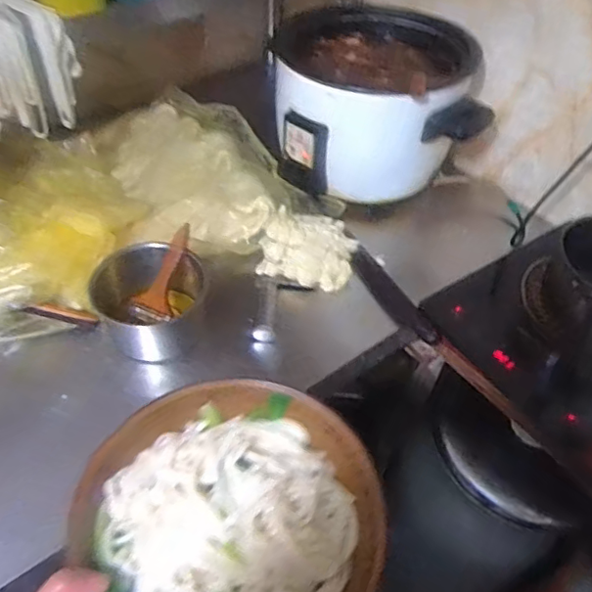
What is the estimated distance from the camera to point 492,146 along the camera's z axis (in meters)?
0.987

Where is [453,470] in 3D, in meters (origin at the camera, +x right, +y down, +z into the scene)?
(0.242, 0.269, 0.873)

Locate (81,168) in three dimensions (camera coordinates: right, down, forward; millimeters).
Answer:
(-342, -202, 894)

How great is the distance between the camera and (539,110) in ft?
2.970

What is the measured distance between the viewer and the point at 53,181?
0.885 metres

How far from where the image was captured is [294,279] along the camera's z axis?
82.7cm

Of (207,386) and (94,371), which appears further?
(94,371)

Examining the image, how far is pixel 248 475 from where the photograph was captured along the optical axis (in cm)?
39.3

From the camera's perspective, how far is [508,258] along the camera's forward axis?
35.14 inches

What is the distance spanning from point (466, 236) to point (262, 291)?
1.241ft

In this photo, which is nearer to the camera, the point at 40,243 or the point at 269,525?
the point at 269,525

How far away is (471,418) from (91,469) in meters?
0.681

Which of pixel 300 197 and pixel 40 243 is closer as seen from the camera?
pixel 40 243

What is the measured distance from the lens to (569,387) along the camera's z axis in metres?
0.805

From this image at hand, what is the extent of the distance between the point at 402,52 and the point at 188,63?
0.436m

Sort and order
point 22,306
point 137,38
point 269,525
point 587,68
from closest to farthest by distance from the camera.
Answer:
point 269,525 < point 22,306 < point 587,68 < point 137,38

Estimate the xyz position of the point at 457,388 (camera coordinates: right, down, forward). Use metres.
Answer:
(0.264, 0.153, 0.932)

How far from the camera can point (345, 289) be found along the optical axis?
84.3 cm

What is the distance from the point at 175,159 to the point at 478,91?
522 millimetres

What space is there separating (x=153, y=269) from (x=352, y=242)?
1.010 ft

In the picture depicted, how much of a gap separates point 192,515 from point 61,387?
1.470 feet

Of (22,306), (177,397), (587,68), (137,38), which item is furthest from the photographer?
(137,38)

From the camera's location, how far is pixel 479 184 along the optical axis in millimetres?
975
